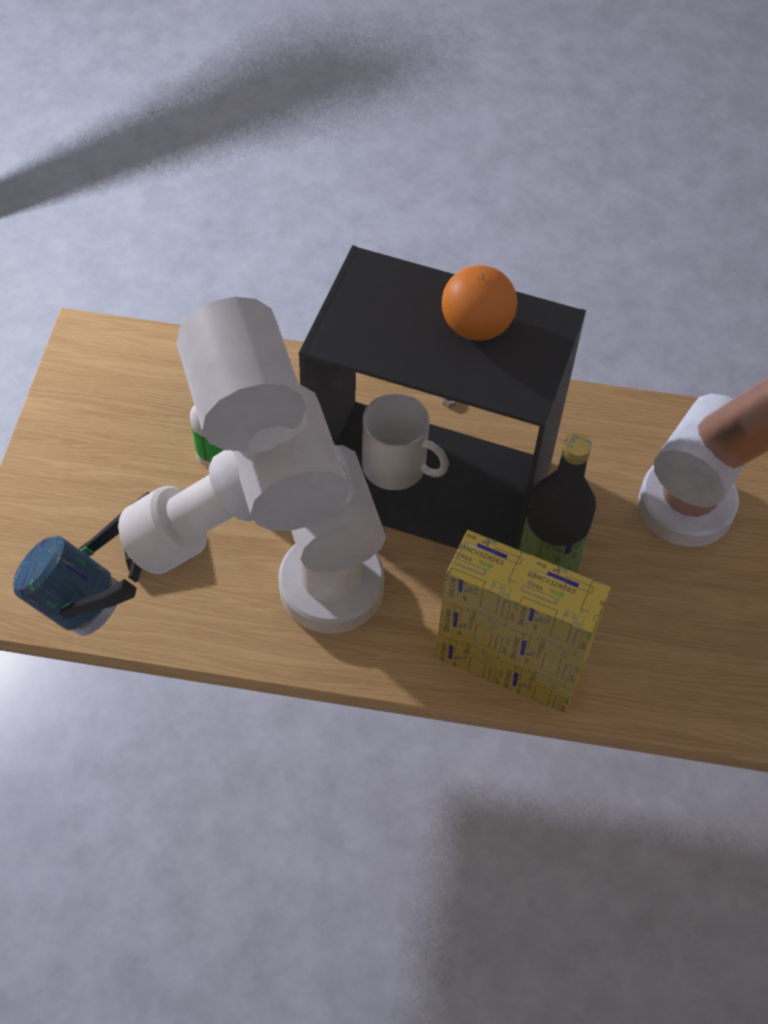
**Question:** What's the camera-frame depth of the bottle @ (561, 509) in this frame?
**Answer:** Around 1.50m.

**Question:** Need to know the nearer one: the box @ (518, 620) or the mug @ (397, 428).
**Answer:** The box.

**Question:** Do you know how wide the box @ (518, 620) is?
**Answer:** Around 0.17m.

